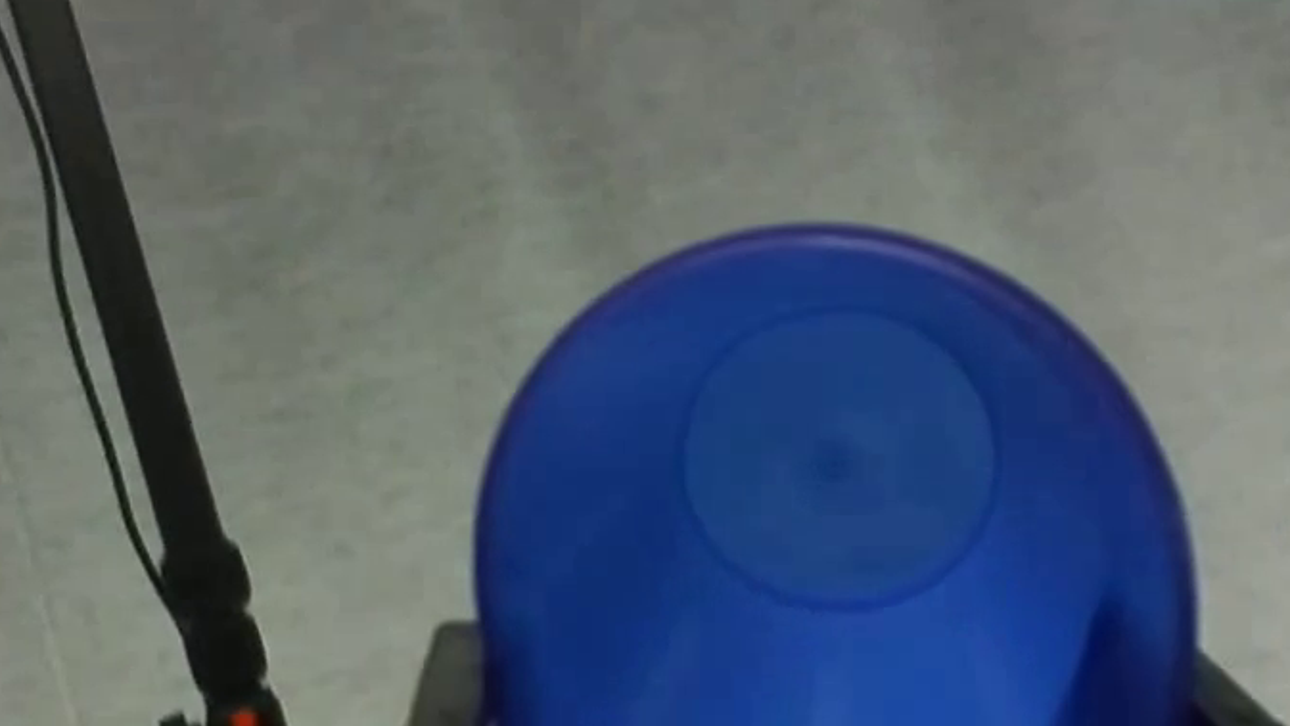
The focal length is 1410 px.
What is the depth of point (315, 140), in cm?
105.2
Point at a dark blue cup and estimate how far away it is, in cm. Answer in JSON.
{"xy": [832, 617], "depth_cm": 15.2}
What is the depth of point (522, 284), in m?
1.051
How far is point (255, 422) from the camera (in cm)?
101.0
